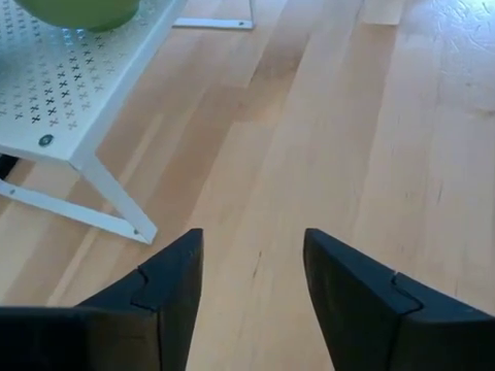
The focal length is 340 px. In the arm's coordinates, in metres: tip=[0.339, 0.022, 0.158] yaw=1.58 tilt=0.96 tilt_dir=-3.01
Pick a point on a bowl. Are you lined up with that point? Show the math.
Bowl: at (76, 19)
Where the gripper would land if lowered straight down: (269, 340)
Gap right in the picture ≈ -0.106 m
Gap up in the picture ≈ 0.173 m
Picture right, in the arm's axes = (cos(yaw), sin(yaw)) = (cos(1.58), sin(1.58)) = (-0.009, 1.000)
Picture up, in the arm's axes = (-sin(yaw), cos(yaw)) = (-1.000, -0.009)
Move = gap right × picture right + gap up × picture up = -0.106 × (-0.009, 1.000) + 0.173 × (-1.000, -0.009) = (-0.172, -0.108) m
Target = tip + move = (0.339, 0.022) + (-0.172, -0.108) = (0.167, -0.086) m
Distance to move = √((-0.172)² + (-0.108)²) = 0.203 m
Lined up (within 0.02 m)? 0.203 ≥ 0.02, so no
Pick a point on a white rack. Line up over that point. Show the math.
White rack: at (35, 112)
Where the gripper would land if lowered straight down: (269, 340)
Gap right in the picture ≈ -0.137 m
Gap up in the picture ≈ 0.117 m
Picture right, in the arm's axes = (cos(yaw), sin(yaw)) = (cos(1.58), sin(1.58)) = (-0.009, 1.000)
Picture up, in the arm's axes = (-sin(yaw), cos(yaw)) = (-1.000, -0.009)
Move = gap right × picture right + gap up × picture up = -0.137 × (-0.009, 1.000) + 0.117 × (-1.000, -0.009) = (-0.116, -0.138) m
Target = tip + move = (0.339, 0.022) + (-0.116, -0.138) = (0.223, -0.116) m
Distance to move = √((-0.116)² + (-0.138)²) = 0.180 m
Already lined up (within 0.02 m)? 0.180 ≥ 0.02, so no
